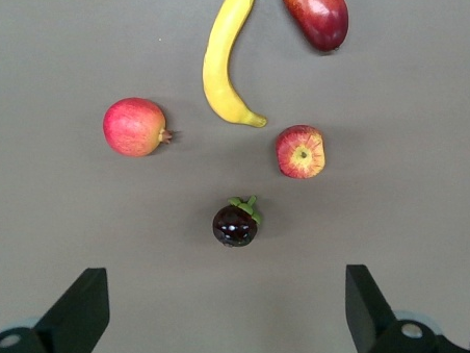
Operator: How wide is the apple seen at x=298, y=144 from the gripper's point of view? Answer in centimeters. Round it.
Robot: about 6 cm
